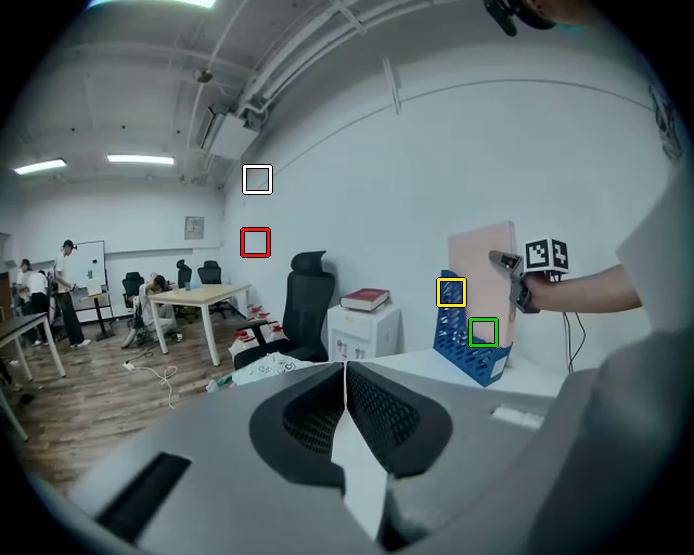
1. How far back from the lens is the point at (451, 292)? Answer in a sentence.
The point at (451, 292) sits about 0.52 m away.
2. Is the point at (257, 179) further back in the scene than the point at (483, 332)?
yes
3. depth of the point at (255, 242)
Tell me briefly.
Depth: 2.17 m.
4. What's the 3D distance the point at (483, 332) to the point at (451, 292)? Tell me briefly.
0.17 m
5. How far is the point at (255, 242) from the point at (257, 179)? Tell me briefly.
About 0.97 m.
